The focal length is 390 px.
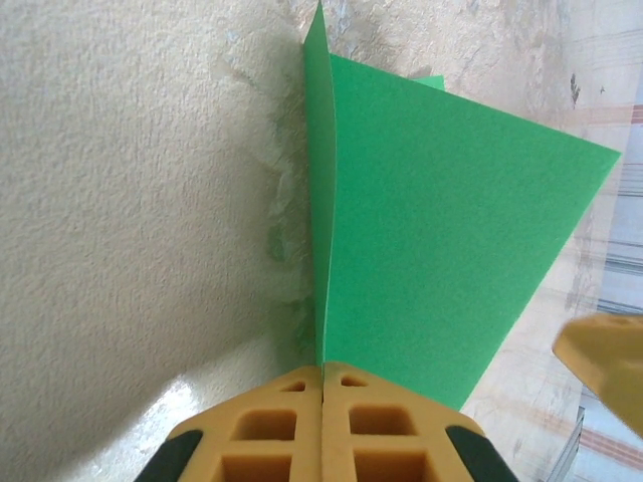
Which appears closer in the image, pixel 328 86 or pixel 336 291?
pixel 328 86

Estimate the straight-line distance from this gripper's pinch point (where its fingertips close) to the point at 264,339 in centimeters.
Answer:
2.5

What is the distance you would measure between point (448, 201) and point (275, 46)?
0.211 ft

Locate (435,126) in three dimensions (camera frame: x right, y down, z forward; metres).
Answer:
(0.034, -0.032, 0.112)

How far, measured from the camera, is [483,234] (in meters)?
0.119

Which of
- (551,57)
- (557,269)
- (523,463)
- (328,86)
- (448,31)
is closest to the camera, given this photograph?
(328,86)

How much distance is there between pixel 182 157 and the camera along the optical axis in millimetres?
86

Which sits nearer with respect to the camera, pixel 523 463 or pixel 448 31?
pixel 448 31

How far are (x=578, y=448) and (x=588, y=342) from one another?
64.5 centimetres

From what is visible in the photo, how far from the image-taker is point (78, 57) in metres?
0.069

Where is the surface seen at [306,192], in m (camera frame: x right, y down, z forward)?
(-0.003, -0.013, 0.115)

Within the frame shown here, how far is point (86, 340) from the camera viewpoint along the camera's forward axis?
0.078 metres

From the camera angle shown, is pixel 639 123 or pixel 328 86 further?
pixel 639 123

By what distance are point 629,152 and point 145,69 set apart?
2.272 feet

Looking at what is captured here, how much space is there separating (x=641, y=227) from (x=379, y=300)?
0.630 metres

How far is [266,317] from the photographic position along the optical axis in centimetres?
11.1

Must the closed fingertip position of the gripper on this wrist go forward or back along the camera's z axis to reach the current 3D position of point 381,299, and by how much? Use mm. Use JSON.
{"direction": "forward", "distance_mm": 24}

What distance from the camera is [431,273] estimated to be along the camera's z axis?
0.388 feet

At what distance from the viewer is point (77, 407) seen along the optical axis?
0.078 metres

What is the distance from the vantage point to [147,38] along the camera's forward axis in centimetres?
7.7

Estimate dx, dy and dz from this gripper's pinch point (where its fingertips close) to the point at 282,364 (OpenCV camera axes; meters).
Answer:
(-0.011, 0.004, 0.025)

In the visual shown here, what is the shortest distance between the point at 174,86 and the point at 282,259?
2.06 inches

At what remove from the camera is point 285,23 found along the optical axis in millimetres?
100

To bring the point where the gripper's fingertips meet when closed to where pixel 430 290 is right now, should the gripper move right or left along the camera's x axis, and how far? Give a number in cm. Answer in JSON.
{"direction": "right", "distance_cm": 3.4}

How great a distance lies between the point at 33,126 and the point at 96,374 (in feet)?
0.161

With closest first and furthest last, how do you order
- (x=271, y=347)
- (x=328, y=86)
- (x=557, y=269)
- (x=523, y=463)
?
(x=328, y=86), (x=271, y=347), (x=557, y=269), (x=523, y=463)

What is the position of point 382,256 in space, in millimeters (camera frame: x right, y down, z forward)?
(19, 5, 115)
